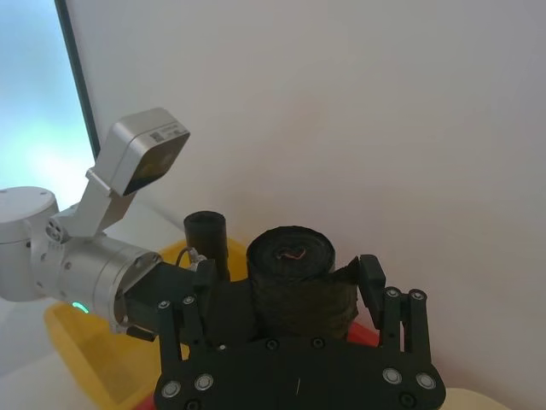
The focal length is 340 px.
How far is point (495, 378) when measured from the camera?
0.308 m

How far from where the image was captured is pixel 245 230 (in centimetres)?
52.7

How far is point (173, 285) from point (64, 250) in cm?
8.9

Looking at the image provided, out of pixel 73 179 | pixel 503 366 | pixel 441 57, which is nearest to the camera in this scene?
pixel 441 57

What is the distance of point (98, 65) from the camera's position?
2.319ft

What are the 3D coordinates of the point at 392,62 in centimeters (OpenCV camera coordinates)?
(10.0, -12.1, 28.3)

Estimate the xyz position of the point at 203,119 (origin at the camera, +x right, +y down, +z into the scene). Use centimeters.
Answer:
(-10.6, -12.8, 50.0)

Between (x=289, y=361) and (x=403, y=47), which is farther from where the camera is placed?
(x=403, y=47)

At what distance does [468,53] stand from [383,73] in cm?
6.8

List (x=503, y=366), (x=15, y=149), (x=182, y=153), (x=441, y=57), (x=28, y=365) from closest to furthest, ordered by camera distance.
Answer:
(x=441, y=57)
(x=503, y=366)
(x=28, y=365)
(x=182, y=153)
(x=15, y=149)

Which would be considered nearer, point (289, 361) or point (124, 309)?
point (289, 361)

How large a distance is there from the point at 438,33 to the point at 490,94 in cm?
6.1

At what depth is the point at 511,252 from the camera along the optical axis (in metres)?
0.262

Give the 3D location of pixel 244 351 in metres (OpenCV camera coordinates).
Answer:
(-0.010, 0.050, 0.114)

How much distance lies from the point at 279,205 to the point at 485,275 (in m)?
0.250

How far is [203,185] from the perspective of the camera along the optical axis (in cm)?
56.7

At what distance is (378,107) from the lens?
0.305 meters

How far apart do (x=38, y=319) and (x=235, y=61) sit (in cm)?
43.6

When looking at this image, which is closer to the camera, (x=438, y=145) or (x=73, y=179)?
(x=438, y=145)

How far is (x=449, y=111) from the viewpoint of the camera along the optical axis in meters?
0.264

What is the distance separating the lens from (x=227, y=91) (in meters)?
0.443

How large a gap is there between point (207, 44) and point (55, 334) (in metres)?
0.386

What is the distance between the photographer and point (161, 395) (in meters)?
0.100
